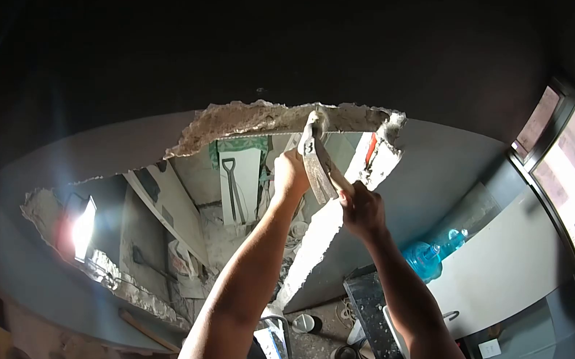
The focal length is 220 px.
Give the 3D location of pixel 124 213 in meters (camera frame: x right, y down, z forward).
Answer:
(-1.177, 0.200, 1.268)

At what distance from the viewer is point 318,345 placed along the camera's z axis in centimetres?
185.8

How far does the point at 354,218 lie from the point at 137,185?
1.32 meters

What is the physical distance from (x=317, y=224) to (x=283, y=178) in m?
0.48

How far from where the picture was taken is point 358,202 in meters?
0.39

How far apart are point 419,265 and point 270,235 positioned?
3.963 ft

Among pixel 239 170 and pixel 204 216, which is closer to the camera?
pixel 239 170

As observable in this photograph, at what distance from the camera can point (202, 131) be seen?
0.34 metres

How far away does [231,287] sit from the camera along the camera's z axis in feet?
0.96

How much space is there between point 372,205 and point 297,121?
0.736 feet

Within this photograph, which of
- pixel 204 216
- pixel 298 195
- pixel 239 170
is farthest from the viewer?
pixel 204 216

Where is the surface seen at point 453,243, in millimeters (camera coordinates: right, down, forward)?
(1206, 439, 1243)

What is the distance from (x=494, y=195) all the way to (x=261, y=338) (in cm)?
167.9

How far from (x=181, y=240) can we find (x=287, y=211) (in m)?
1.83

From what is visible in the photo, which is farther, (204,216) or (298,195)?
(204,216)

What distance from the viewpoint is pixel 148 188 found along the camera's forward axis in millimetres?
1319

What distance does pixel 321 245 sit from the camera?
2.818ft

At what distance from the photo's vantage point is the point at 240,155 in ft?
7.70

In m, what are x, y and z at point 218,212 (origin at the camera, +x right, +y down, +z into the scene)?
(-0.994, 0.452, 3.084)

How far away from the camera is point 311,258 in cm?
97.6

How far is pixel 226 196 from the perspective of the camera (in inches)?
98.15

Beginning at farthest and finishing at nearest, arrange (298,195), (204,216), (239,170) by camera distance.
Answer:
(204,216), (239,170), (298,195)
